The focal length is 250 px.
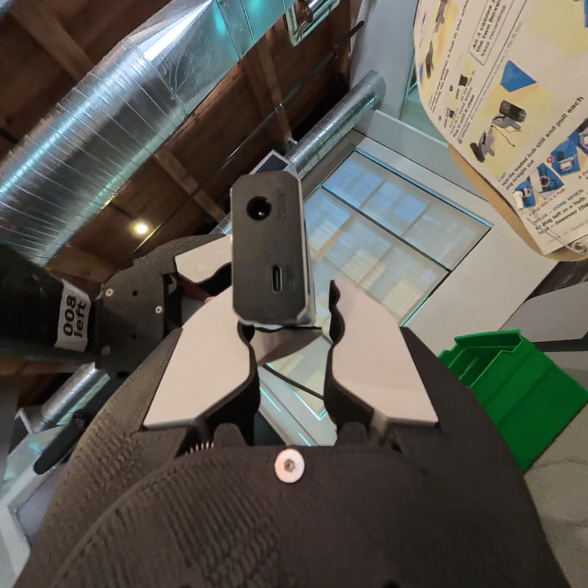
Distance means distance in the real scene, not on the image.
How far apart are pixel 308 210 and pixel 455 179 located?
5.957 ft

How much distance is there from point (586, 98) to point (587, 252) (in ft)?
0.44

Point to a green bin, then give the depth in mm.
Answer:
(515, 382), 304 mm

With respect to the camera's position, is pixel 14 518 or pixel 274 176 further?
pixel 14 518

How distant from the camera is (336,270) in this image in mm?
3154

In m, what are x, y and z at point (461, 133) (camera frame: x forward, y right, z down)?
(0.326, 0.222, -0.213)

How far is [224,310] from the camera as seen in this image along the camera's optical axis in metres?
0.10

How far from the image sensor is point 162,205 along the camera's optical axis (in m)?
2.70

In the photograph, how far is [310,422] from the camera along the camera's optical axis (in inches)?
106.73

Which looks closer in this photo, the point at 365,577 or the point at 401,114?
the point at 365,577

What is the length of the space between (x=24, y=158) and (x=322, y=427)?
307.8cm

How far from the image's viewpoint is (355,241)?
3202mm

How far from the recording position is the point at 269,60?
220.9 centimetres

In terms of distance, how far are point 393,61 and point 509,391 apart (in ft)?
11.43

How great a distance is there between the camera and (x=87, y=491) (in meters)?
0.05

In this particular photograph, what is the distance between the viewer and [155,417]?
0.06 meters

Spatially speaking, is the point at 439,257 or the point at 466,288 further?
the point at 439,257

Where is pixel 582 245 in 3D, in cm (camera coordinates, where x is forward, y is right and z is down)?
(24.3, 28.4, -4.7)
